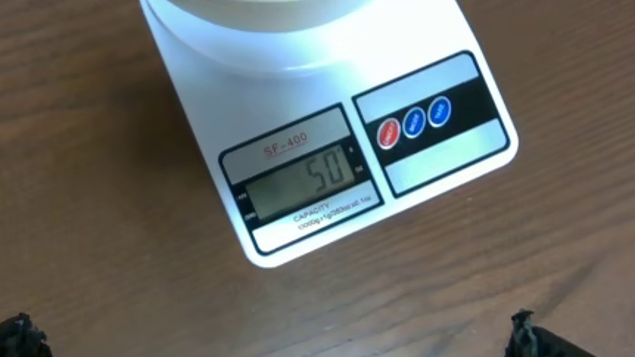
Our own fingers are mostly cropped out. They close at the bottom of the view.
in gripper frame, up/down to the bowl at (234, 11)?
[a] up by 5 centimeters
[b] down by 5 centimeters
[a] up by 5 centimeters
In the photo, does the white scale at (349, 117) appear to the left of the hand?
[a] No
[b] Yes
[a] No
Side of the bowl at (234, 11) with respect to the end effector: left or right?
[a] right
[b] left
[b] left
